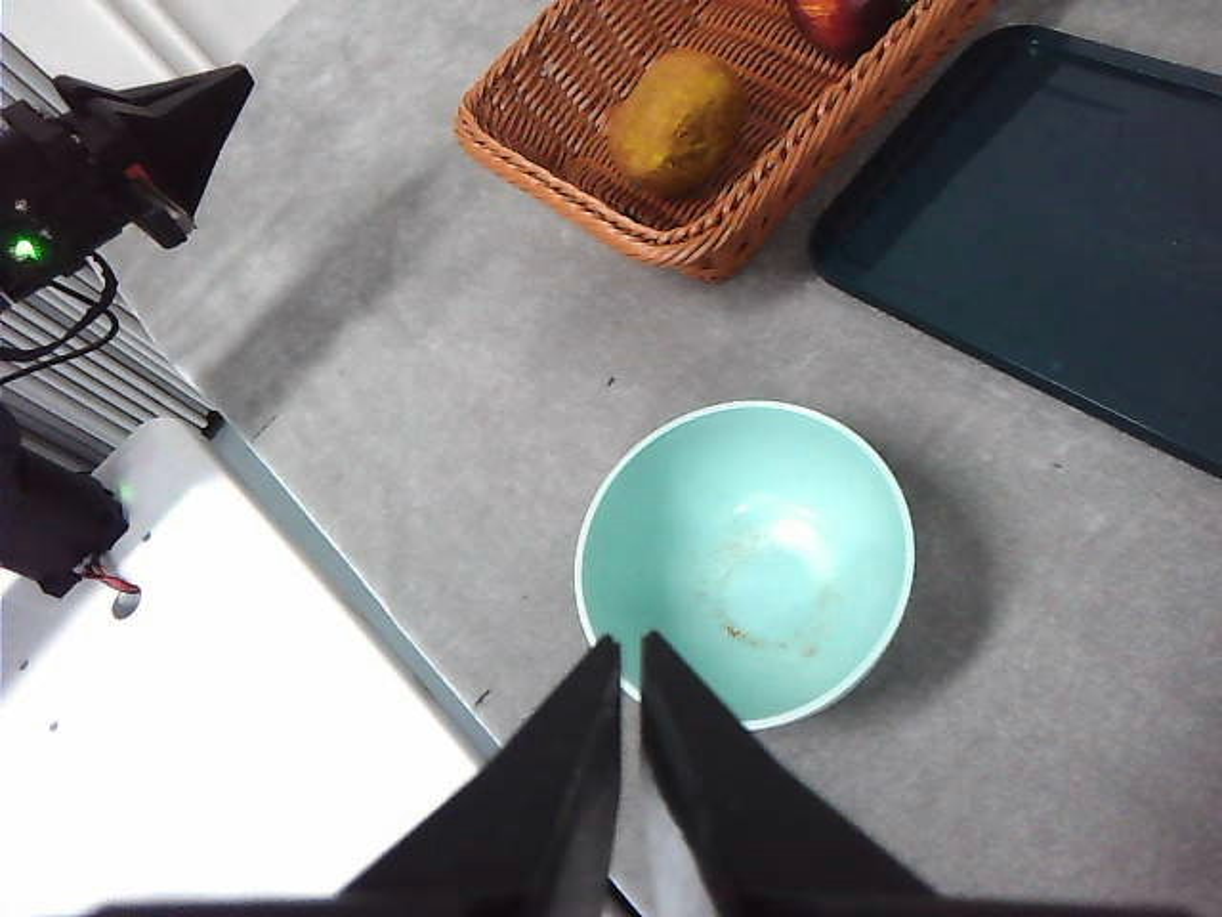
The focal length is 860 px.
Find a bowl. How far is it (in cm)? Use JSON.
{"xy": [745, 558], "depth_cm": 35.3}
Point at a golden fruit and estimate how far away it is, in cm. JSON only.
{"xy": [678, 119], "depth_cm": 40.1}
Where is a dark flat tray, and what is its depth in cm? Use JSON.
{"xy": [1041, 213], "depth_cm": 37.2}
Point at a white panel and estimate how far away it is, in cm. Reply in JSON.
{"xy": [212, 709], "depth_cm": 41.4}
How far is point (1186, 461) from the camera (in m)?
0.311
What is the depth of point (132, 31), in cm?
124.8
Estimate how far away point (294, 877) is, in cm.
36.2
